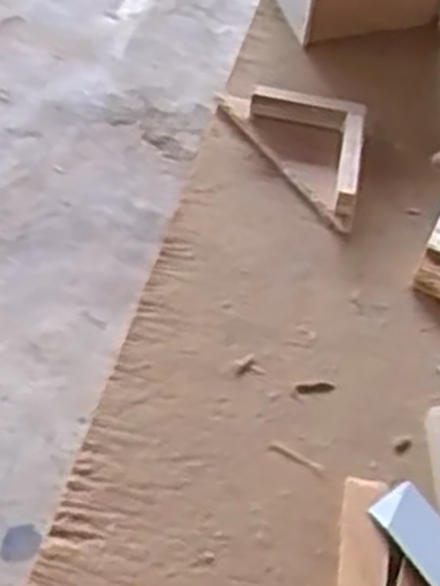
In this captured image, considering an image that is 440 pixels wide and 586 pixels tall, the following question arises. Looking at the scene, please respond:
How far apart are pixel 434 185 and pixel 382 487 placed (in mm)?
198

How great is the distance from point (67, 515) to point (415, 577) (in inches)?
6.06

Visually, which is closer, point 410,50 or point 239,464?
point 239,464

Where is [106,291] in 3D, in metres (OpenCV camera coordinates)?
(-0.172, -0.003, 1.483)

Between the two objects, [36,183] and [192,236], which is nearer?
[192,236]

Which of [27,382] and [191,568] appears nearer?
[191,568]

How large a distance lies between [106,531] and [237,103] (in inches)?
11.35

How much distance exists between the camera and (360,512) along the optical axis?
1.473ft

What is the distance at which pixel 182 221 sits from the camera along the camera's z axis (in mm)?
556

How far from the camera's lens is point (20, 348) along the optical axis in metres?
1.416

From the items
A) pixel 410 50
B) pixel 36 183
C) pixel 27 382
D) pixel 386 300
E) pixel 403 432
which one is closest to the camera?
pixel 403 432

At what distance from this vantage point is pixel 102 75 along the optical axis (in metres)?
1.790

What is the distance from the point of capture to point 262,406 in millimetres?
484

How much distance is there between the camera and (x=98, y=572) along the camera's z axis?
429 mm

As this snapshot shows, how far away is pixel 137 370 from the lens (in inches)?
19.38

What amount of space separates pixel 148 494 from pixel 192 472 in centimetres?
2.3

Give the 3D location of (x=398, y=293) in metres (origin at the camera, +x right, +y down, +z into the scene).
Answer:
(0.097, 0.000, 0.532)

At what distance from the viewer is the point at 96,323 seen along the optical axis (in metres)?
1.465

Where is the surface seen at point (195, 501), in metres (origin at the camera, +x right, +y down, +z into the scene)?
(-0.011, 0.094, 0.451)

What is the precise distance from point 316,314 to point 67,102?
1.316m

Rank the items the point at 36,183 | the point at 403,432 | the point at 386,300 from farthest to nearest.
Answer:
the point at 36,183, the point at 386,300, the point at 403,432

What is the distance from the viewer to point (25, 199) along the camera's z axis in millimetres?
1583

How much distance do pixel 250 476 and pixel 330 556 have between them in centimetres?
5.0
